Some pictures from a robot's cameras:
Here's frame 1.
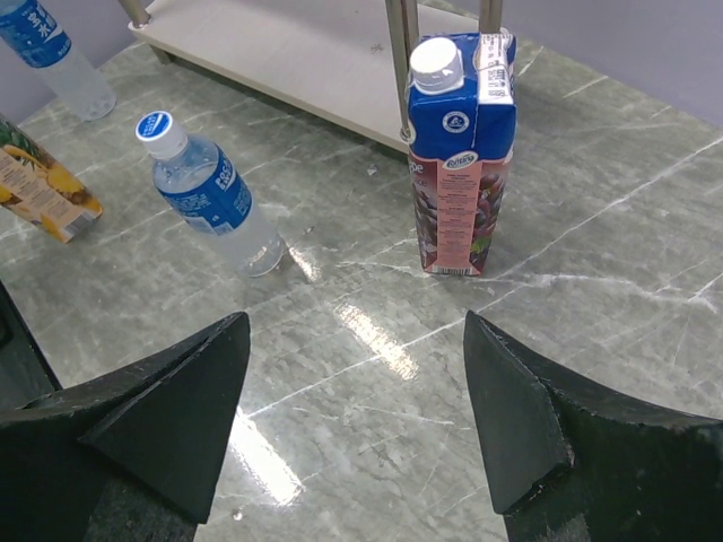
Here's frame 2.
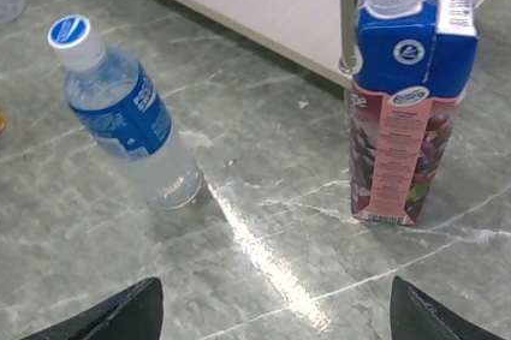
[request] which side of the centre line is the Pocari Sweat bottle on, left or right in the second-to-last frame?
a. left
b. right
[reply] a
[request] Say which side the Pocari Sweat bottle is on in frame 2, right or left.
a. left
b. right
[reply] a
